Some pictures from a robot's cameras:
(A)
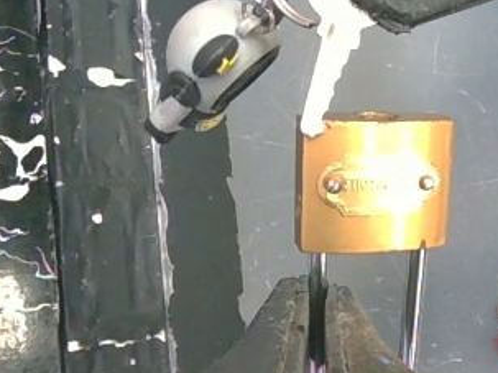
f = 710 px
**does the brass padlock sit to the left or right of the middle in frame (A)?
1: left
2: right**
2: right

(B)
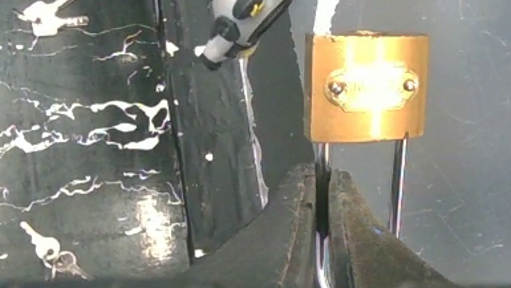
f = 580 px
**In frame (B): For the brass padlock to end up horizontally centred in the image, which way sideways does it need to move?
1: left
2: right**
1: left

